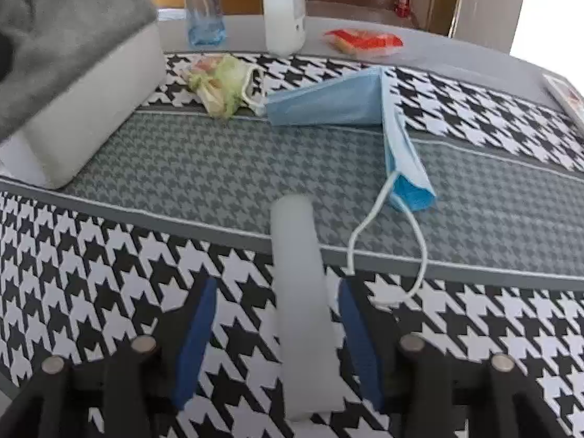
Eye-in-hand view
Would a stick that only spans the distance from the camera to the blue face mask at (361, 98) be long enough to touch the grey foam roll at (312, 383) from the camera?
Yes.
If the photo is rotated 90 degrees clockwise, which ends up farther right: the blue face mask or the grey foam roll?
The blue face mask.
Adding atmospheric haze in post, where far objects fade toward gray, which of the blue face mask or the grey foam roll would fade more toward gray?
The blue face mask.
